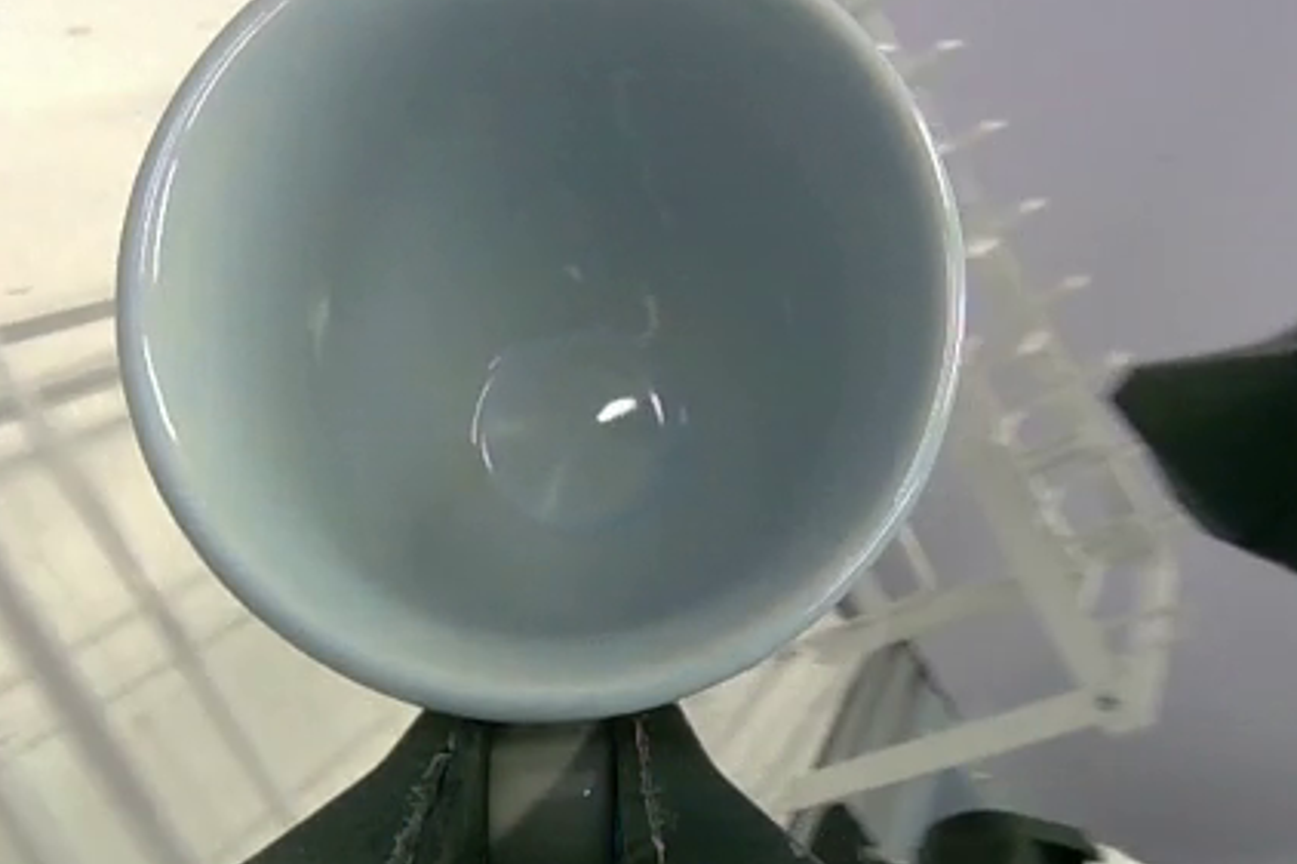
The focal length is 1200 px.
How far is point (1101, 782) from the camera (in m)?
0.859
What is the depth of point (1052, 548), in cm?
43.1
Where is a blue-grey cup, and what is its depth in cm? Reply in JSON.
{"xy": [542, 247], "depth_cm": 15.3}
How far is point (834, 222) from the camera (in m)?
0.131
